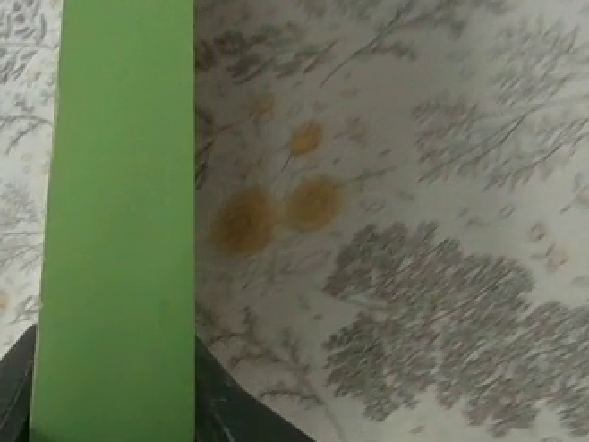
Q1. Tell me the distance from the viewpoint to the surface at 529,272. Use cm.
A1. 34

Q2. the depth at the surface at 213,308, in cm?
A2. 41

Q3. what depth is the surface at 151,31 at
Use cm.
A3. 13

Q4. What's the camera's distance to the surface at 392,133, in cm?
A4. 39

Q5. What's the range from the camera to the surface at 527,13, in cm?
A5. 38

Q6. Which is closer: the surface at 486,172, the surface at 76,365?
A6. surface at 76,365

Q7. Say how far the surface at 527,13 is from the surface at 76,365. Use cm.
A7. 33

